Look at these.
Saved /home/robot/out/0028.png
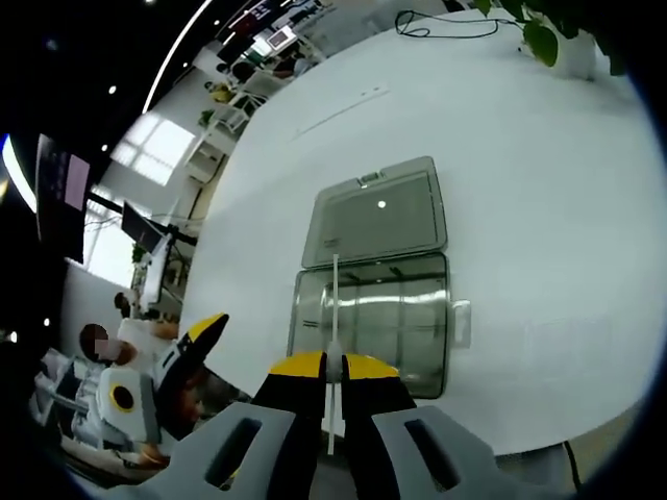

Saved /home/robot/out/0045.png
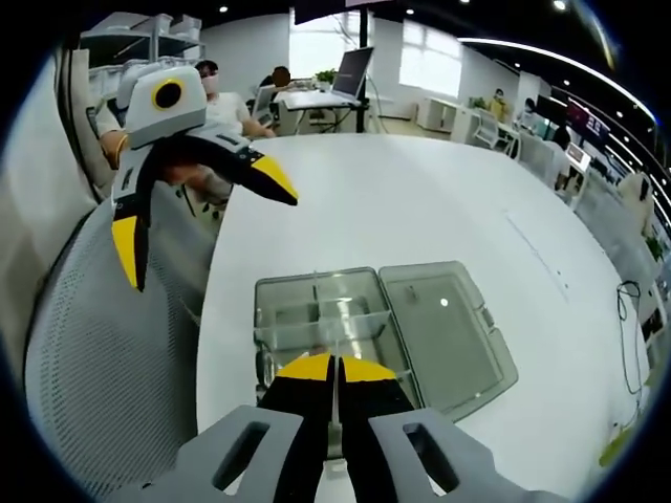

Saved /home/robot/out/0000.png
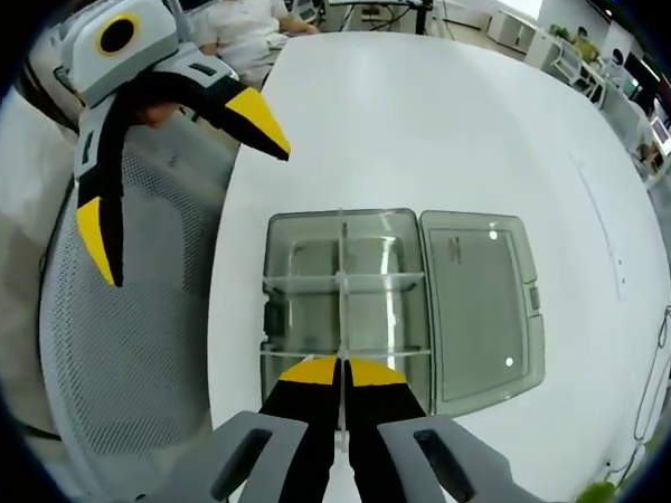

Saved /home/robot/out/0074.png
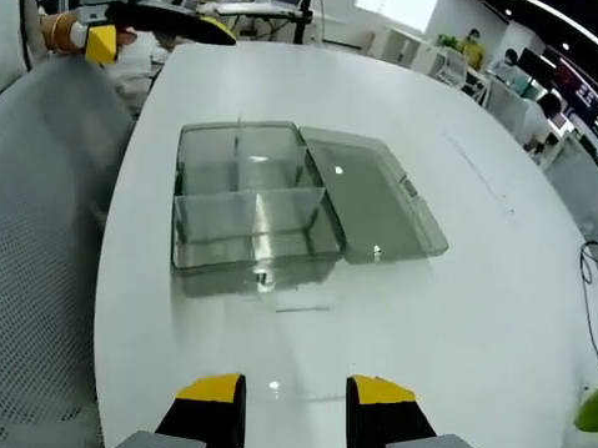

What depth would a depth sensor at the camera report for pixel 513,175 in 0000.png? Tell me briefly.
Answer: It's roughly 9.2 inches from the lens.
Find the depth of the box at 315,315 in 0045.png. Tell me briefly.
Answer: It's about 9.0 inches away.
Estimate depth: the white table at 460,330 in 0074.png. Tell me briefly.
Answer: Its depth is about 8.1 inches.
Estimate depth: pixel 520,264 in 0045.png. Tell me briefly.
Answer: Close to 11.3 inches.
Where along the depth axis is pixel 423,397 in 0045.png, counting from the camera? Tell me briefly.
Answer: Estimated at 5.2 inches.
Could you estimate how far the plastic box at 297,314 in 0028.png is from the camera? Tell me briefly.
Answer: 9.3 inches.
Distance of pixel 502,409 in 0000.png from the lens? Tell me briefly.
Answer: Roughly 5.8 inches from the viewpoint.
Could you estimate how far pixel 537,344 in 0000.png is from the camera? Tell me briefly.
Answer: It's about 5.5 inches away.
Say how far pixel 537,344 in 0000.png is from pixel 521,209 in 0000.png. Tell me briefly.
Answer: Straight line: 6.3 inches.
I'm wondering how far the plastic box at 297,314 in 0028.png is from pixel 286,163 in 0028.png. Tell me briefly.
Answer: Around 14.6 inches.
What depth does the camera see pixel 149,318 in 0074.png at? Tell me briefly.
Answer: 6.4 inches or so.
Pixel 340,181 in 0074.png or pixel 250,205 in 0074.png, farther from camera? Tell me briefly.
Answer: Pixel 340,181 in 0074.png sits farther back.
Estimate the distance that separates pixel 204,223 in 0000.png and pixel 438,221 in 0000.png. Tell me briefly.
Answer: ~11.1 inches
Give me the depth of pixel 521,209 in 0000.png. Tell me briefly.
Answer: Looks like 8.5 inches.
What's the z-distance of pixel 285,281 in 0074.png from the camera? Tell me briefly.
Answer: 8.1 inches from the camera.
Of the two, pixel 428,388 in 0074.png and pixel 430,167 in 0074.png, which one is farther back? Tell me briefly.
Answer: Pixel 430,167 in 0074.png, by depth.
